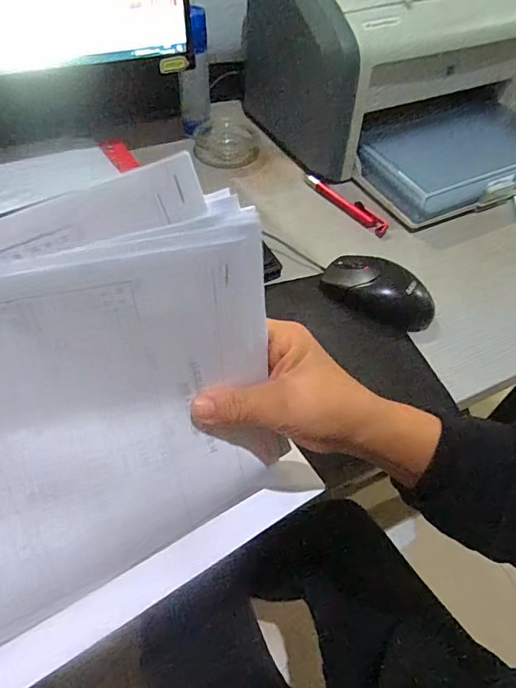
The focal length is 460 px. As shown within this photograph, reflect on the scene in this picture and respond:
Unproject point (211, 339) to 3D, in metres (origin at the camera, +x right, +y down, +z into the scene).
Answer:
(-0.025, -0.003, 0.252)

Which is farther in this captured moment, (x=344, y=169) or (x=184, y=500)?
(x=344, y=169)

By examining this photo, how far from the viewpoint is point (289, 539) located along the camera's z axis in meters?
0.55

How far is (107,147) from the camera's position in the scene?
599 mm

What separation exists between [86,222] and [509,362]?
0.45 metres

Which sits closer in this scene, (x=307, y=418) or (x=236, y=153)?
(x=307, y=418)

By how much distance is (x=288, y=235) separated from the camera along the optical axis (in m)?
0.54

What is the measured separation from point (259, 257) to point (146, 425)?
0.12 meters

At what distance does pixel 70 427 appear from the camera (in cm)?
24.8

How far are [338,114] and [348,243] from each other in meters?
0.15

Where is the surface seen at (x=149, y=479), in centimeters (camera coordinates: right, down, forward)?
(-6.4, 8.1, 27.5)

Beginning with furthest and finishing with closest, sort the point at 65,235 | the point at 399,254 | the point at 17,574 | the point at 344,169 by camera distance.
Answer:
the point at 344,169
the point at 399,254
the point at 17,574
the point at 65,235

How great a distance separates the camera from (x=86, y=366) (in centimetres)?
23.7

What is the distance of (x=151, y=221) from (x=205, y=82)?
475 mm

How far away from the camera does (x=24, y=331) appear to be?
21.5 cm

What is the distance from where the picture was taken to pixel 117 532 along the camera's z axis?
0.27 meters

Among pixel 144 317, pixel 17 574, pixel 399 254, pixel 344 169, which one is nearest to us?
pixel 144 317

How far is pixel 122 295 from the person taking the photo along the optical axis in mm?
220

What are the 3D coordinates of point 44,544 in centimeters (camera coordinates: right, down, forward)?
(-11.9, 11.2, 25.9)

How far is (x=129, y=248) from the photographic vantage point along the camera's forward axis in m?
0.21

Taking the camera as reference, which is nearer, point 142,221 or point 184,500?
point 142,221

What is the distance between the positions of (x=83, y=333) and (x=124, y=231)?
5.6 centimetres

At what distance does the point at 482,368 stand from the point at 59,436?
440mm
